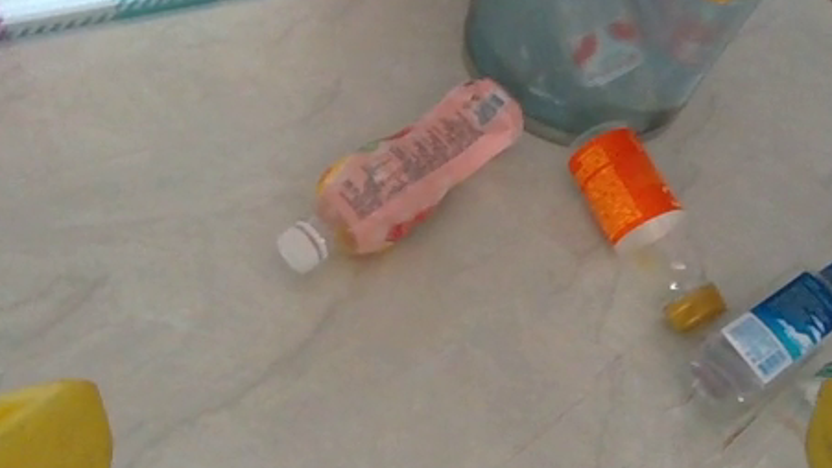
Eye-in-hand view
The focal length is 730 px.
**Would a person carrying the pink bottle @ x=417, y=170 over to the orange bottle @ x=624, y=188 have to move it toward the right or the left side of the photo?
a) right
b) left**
a) right

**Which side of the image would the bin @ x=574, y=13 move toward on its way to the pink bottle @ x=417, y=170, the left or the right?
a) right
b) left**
b) left

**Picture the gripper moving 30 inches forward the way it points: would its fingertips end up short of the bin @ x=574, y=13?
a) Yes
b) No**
b) No

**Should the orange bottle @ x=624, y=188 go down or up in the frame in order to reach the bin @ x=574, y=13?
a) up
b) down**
a) up

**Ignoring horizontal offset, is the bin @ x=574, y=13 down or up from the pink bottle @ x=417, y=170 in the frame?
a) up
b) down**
a) up

